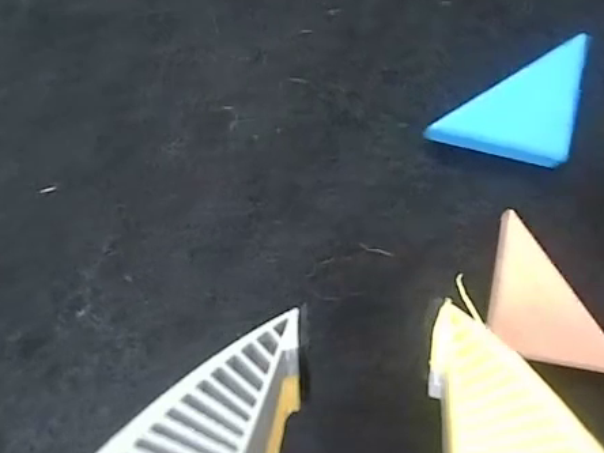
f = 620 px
Find the depth of the point at (517, 33).
A) 25.1 cm
B) 16.0 cm
Answer: B) 16.0 cm
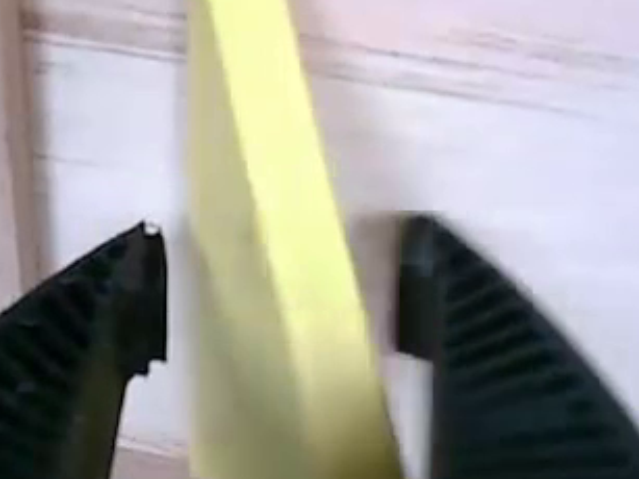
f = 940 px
Find the depth of the point at (327, 267).
A) 6.5 cm
B) 17.2 cm
C) 27.9 cm
D) 10.6 cm
Answer: D) 10.6 cm
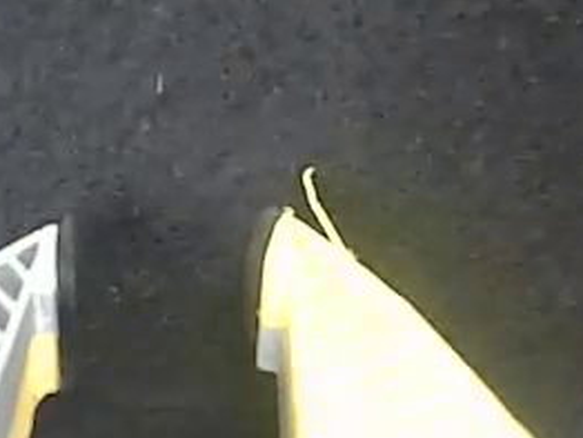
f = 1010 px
Find the depth of the point at (21, 436).
A) 5.8 cm
B) 10.4 cm
Answer: B) 10.4 cm
